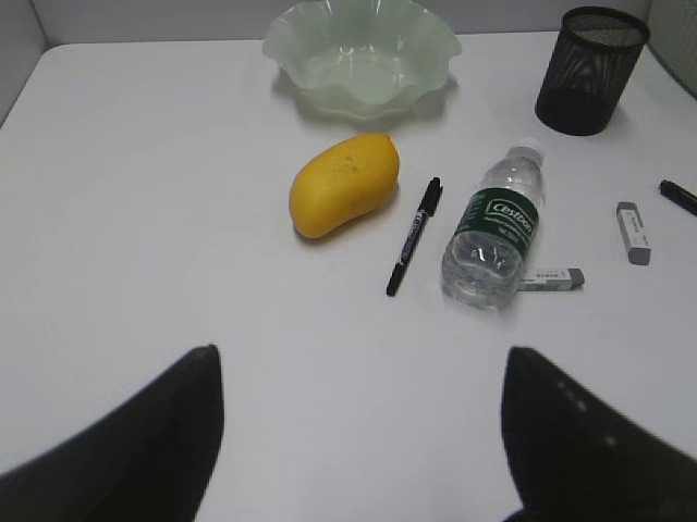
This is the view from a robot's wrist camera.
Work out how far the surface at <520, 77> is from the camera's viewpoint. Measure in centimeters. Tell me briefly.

The estimated depth of the surface at <520, 77> from the camera is 63.7 centimeters.

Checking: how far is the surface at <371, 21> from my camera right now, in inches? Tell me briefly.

The surface at <371, 21> is at a depth of 25.5 inches.

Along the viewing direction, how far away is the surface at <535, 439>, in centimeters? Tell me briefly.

The depth of the surface at <535, 439> is 10.0 centimeters.

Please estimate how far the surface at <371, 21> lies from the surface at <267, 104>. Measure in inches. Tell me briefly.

The distance separating the surface at <371, 21> and the surface at <267, 104> is roughly 6.8 inches.

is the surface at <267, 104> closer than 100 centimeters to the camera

yes

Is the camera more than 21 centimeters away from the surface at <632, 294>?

yes

